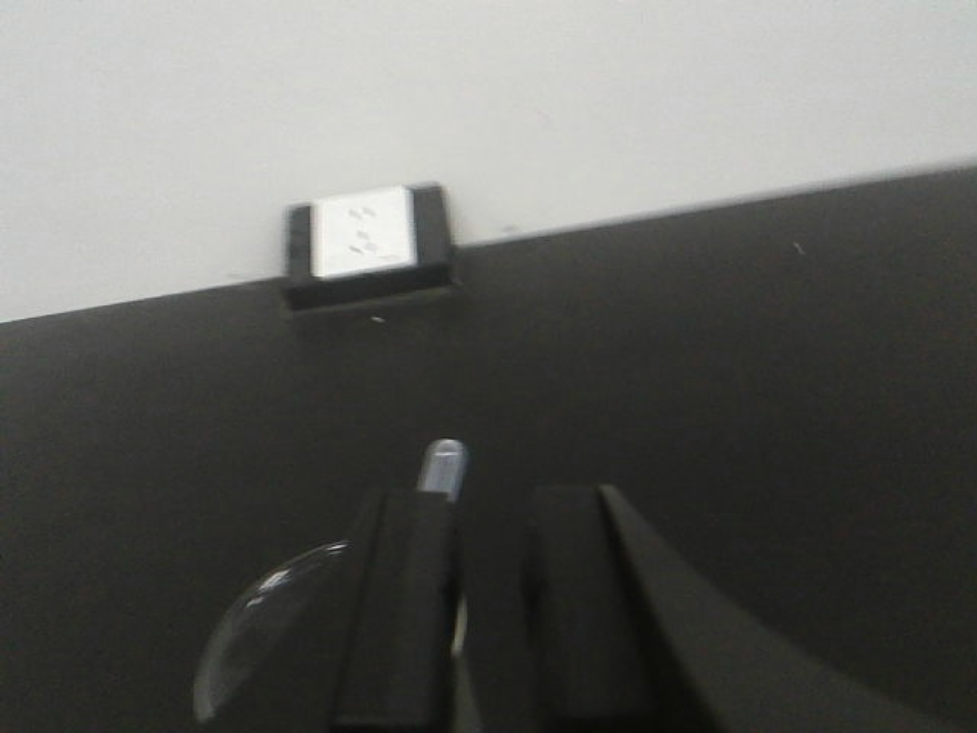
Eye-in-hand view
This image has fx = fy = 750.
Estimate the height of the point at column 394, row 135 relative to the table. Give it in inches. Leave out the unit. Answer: 4.5
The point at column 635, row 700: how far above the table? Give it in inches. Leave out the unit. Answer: 7.8
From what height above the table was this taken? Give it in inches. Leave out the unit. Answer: 10.7
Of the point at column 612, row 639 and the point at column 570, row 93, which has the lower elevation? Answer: point at column 570, row 93
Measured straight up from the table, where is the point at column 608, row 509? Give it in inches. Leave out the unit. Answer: 7.8
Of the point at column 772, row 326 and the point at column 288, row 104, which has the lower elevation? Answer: point at column 772, row 326
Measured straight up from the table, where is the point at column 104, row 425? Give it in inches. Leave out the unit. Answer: 0.0
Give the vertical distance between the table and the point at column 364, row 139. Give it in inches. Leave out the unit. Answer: 4.6
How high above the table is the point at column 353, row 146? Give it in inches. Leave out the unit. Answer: 4.4
